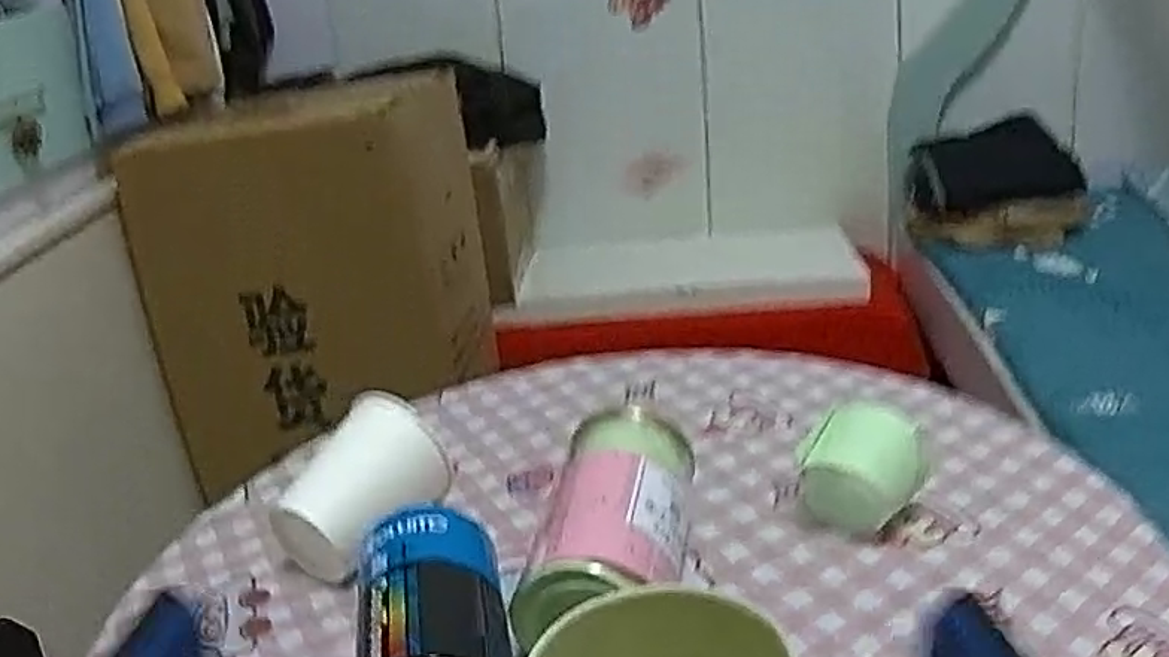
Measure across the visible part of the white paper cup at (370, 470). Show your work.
Physical size: about 10.3 cm
Opposite edges: (283, 547), (426, 423)
Size in the image = sqrt((426 - 283)^2 + (547 - 423)^2) = 189 px
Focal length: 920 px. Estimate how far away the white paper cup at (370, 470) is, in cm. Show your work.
Distance = focal length * physical size / size in the image = 920 * 10.3 / 189 = 50.1 cm
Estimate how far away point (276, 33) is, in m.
1.71
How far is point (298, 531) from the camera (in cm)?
46.0
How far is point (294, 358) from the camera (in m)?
1.27
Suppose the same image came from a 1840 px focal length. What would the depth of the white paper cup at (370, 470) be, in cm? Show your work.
Distance = focal length * physical size / size in the image = 1840 * 10.3 / 189 = 100.3 cm
